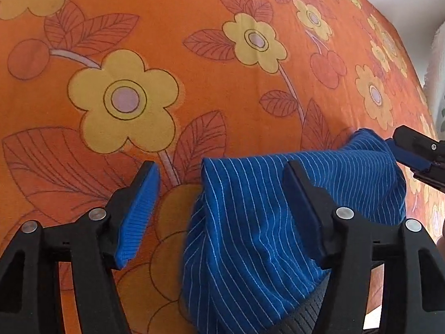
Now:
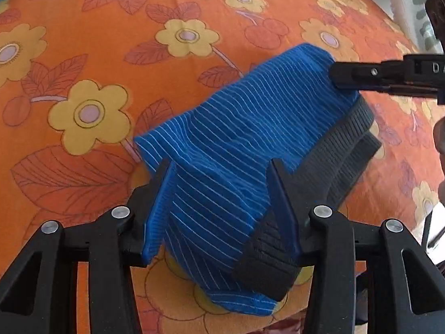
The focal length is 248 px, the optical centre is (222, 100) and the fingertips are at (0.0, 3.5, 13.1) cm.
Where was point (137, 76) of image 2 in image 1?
[193, 69]
